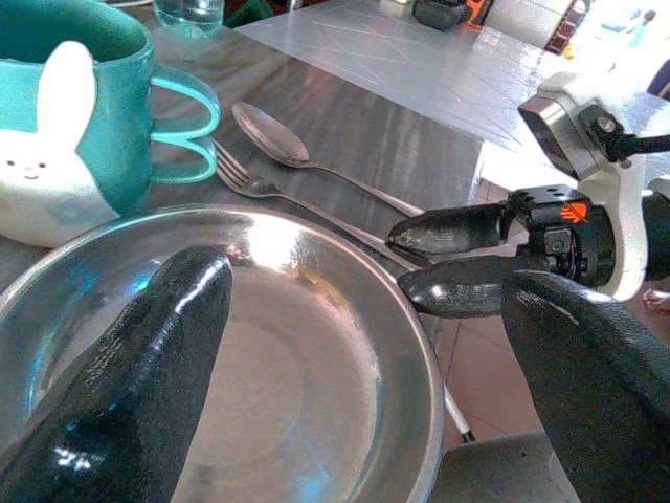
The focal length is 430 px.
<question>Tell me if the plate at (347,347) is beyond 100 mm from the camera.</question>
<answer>yes</answer>
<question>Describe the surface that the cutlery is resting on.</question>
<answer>A grey tabletop</answer>
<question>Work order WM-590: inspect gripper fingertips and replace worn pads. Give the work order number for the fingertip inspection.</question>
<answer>The work order number is WM-590.</answer>
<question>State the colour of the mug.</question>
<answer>The mug is teal.</answer>
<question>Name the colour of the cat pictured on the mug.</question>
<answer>It's a rabbit, and it's white</answer>
